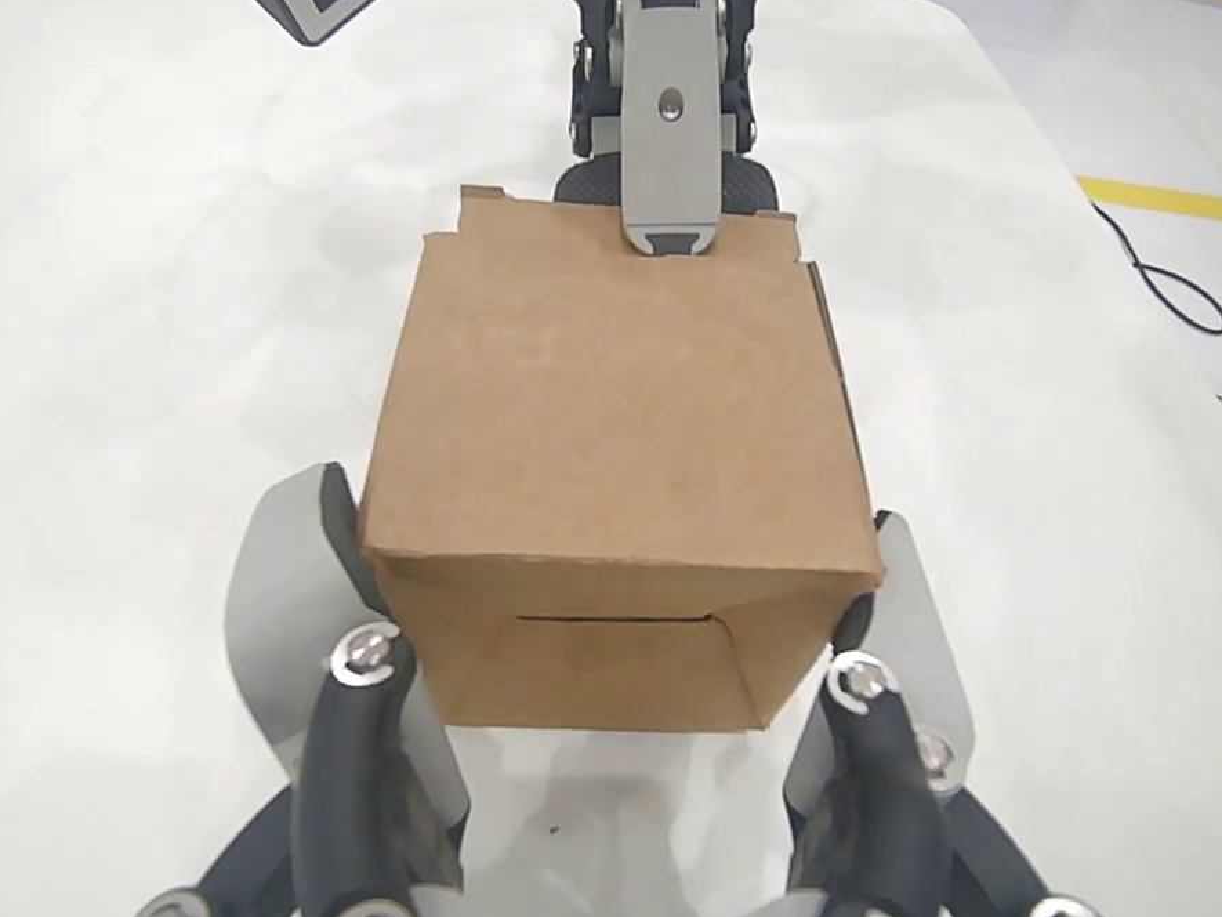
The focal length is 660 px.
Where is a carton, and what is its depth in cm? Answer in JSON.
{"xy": [619, 424], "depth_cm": 10.9}
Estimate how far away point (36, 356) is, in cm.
20.4
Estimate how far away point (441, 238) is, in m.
0.132
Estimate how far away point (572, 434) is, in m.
0.107
